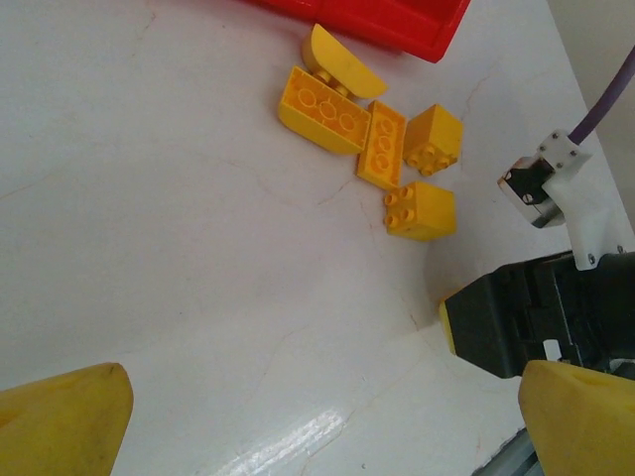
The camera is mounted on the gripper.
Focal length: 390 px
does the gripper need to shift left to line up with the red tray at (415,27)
no
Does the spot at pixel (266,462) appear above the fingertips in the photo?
no
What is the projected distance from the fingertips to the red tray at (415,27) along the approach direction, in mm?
269 millimeters
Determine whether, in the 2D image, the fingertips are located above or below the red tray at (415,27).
below
